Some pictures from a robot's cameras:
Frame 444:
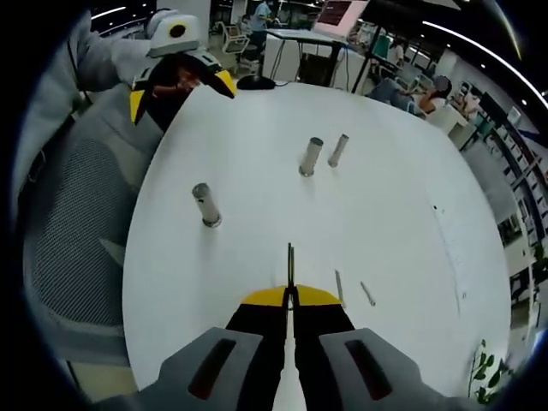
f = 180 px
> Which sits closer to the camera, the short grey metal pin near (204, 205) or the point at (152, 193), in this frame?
the short grey metal pin near (204, 205)
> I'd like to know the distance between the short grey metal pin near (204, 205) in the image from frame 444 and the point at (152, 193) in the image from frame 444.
~13.3 cm
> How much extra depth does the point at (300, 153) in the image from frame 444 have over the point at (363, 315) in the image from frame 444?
~12.5 cm
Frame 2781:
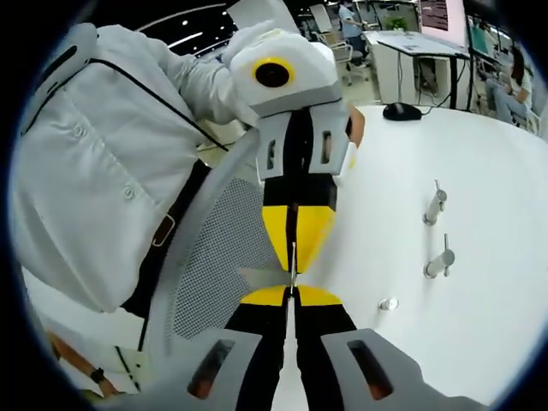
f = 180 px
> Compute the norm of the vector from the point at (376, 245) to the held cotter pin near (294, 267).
~17.8 cm
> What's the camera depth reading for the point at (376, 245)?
~24.0 cm
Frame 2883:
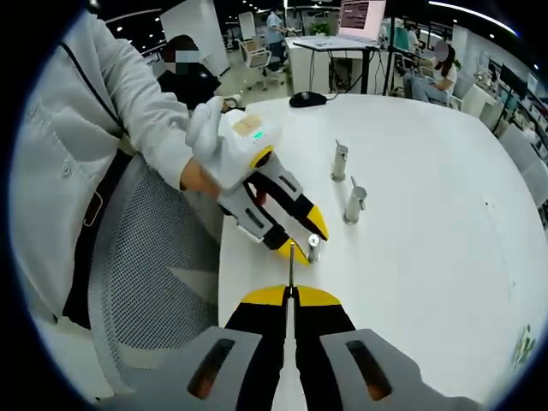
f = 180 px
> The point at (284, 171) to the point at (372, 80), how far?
~209.2 cm
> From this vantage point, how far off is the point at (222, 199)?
~17.8 cm
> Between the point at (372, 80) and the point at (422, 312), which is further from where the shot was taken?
the point at (372, 80)
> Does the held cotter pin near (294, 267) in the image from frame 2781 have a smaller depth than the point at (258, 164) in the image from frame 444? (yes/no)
yes
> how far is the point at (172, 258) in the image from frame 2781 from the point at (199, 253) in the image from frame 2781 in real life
~3.9 cm
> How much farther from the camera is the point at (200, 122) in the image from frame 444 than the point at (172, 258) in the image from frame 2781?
13.1 cm
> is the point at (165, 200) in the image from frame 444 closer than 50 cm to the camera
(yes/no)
yes
